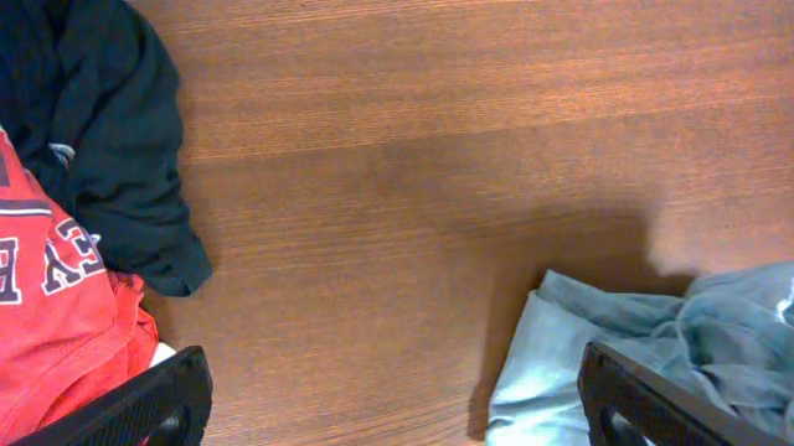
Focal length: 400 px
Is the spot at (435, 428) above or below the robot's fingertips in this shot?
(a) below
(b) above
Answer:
a
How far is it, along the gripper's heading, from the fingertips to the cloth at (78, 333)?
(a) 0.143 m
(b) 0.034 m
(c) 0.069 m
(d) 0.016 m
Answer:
a
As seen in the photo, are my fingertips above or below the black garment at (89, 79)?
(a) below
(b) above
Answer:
a
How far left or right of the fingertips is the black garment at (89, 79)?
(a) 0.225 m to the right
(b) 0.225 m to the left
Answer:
b
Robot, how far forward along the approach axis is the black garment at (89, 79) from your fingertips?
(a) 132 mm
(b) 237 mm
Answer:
b
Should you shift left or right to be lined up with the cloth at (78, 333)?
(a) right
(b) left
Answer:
b
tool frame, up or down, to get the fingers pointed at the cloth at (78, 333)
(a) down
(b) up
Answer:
a
